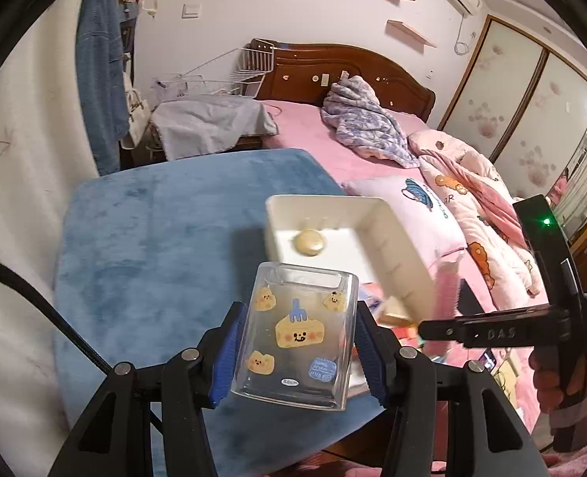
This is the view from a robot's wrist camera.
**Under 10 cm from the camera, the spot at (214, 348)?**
yep

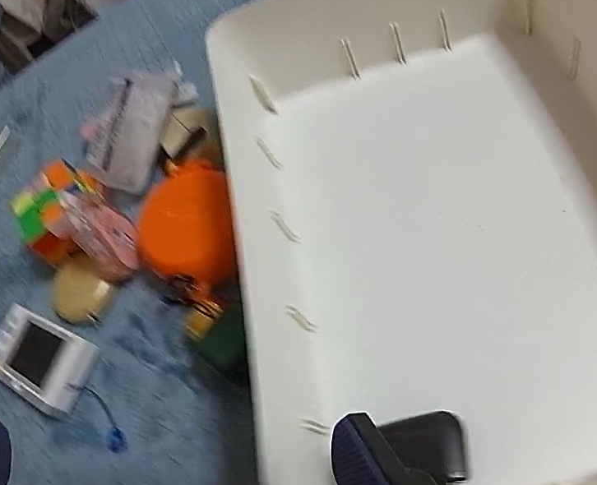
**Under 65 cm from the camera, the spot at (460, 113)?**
yep

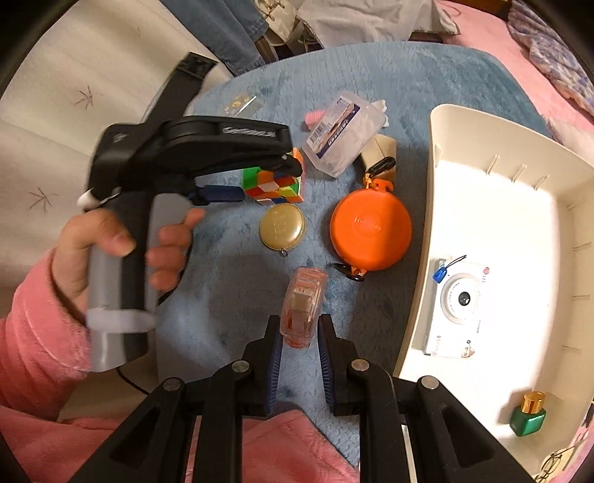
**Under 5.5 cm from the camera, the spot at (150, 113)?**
nope

